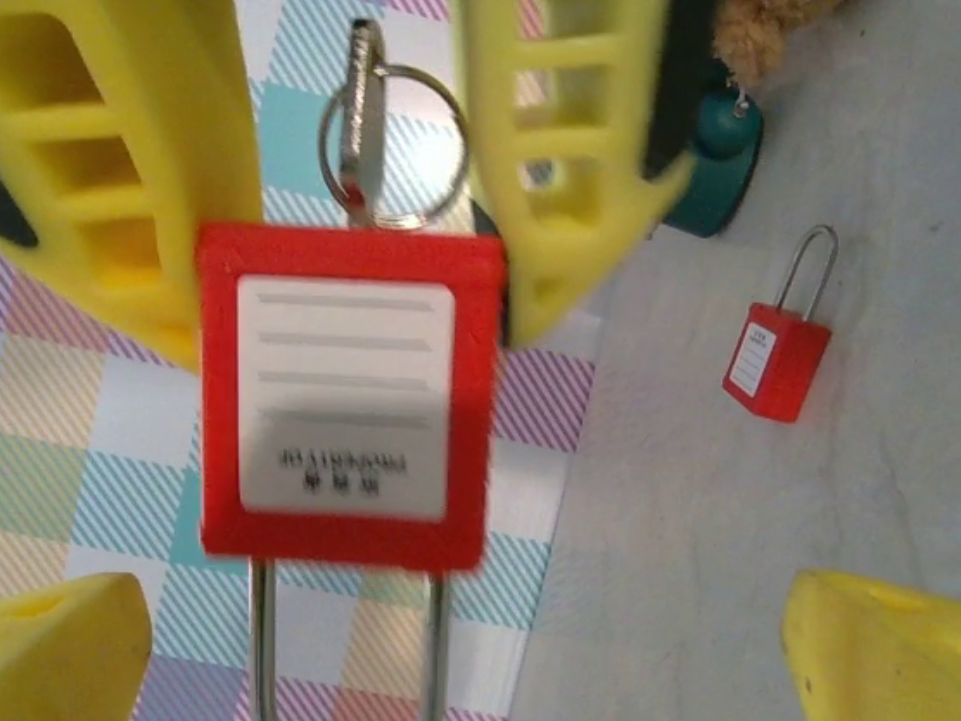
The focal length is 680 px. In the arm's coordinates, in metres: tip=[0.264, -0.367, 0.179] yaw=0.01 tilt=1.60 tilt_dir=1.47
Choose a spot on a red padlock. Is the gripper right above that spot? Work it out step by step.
Red padlock: at (348, 395)
Where the gripper would land: (464, 610)
Gap right in the picture ~ 0.026 m (measured parallel to the ground, though from here the point appears left of the landing spot)
Gap up in the picture ~ 0.003 m
Picture right, in the arm's axes = (cos(yaw), sin(yaw)) = (cos(0.01), sin(0.01)) = (1.000, 0.010)
Picture up, in the arm's axes = (-sin(yaw), cos(yaw)) = (-0.010, 1.000)
Move = gap right * picture right + gap up * picture up = 0.026 * (1.000, 0.010) + 0.003 * (-0.010, 1.000) = (0.026, 0.003) m
Target = tip + move = (0.264, -0.367) + (0.026, 0.003) = (0.290, -0.364) m
Length of the move = sqrt(0.026**2 + 0.003**2) = 0.026 m
Lined up (within 0.02 m)? 0.026 >= 0.02, so no
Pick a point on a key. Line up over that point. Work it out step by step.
Key: at (365, 101)
Where the gripper would land: (464, 610)
Gap right in the picture ~ 0.060 m (measured parallel to the ground, though from here the point appears left of the landing spot)
Gap up in the picture ~ 0.019 m
Picture right, in the arm's axes = (cos(yaw), sin(yaw)) = (cos(0.01), sin(0.01)) = (1.000, 0.010)
Picture up, in the arm's axes = (-sin(yaw), cos(yaw)) = (-0.010, 1.000)
Move = gap right * picture right + gap up * picture up = 0.060 * (1.000, 0.010) + 0.019 * (-0.010, 1.000) = (0.060, 0.020) m
Target = tip + move = (0.264, -0.367) + (0.060, 0.020) = (0.324, -0.347) m
Length of the move = sqrt(0.060**2 + 0.020**2) = 0.063 m
Already lined up (within 0.02 m)? 0.063 >= 0.02, so no
